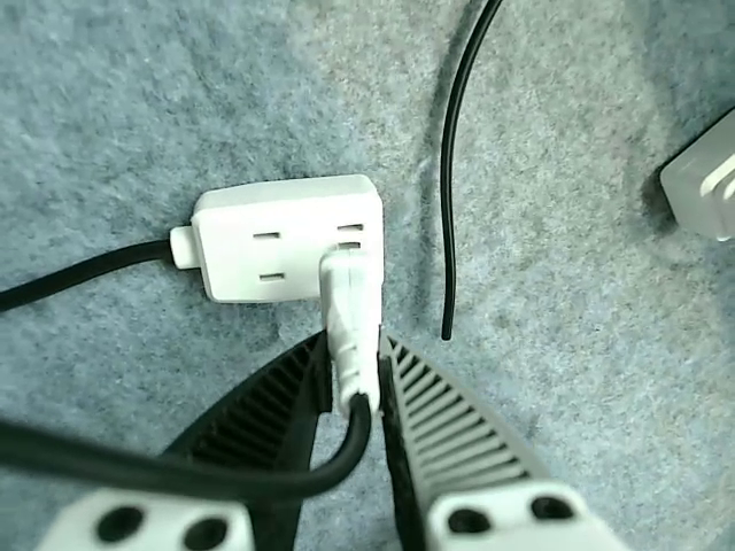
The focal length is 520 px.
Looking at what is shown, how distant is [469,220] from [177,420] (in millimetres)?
117

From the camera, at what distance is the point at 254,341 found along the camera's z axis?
0.167 m

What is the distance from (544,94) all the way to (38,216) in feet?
0.485

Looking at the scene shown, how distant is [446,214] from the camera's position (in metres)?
0.162

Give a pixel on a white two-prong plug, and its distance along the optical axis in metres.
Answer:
[347,301], 0.117 metres

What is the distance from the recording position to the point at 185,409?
0.171 metres

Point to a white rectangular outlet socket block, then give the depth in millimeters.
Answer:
[270, 243], 136 millimeters

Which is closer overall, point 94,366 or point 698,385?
point 94,366

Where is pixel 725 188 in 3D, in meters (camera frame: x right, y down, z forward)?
(0.115, -0.028, 0.167)

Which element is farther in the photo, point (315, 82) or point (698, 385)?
point (698, 385)

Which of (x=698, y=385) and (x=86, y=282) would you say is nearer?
(x=86, y=282)

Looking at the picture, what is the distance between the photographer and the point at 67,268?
0.464 ft

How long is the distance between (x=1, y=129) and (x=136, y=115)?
31 millimetres

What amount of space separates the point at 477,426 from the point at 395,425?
15mm

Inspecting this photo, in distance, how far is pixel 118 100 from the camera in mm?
128

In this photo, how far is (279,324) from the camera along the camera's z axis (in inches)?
6.58

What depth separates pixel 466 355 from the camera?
0.643ft

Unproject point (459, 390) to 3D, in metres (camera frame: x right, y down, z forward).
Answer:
(0.019, 0.023, 0.104)

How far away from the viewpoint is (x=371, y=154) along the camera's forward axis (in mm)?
152
